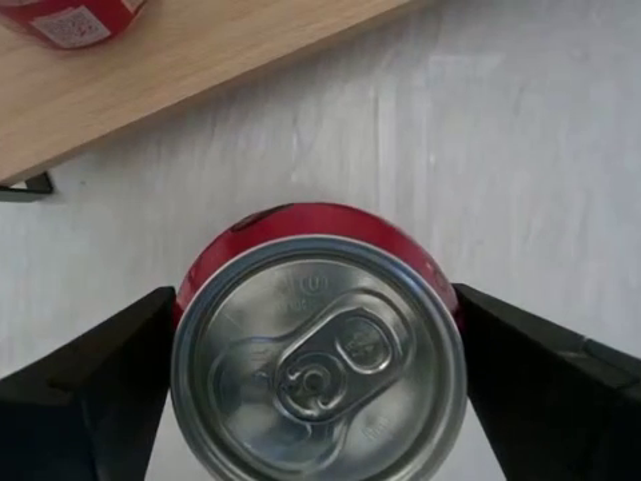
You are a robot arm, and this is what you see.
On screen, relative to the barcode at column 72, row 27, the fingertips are lower.
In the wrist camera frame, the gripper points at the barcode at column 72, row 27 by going up.
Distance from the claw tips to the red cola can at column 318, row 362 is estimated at 2.7 cm.
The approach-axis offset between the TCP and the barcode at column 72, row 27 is 4.2 cm.
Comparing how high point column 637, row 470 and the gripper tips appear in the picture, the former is lower.
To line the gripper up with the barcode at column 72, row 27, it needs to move 6.8 cm to the left.
